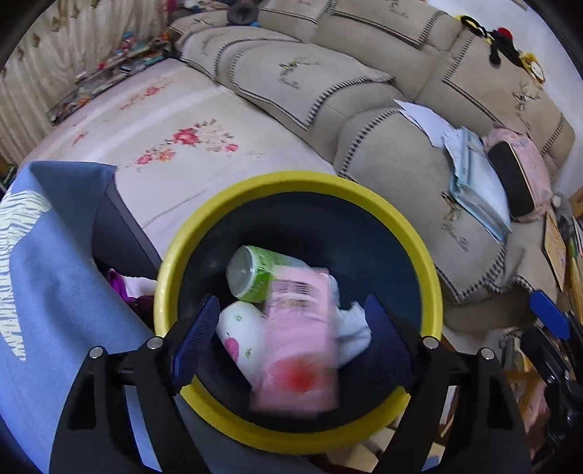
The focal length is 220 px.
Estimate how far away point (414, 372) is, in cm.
6.1
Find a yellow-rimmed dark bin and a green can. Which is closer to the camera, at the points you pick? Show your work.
Yellow-rimmed dark bin: pixel (204, 241), depth ~ 16.0 cm
Green can: pixel (255, 274), depth ~ 19.6 cm
Depths: 16.0 < 19.6
Answer: yellow-rimmed dark bin
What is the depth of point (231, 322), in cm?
19.1
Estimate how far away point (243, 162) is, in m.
0.782
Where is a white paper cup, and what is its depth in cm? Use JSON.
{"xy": [242, 335], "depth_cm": 18.2}
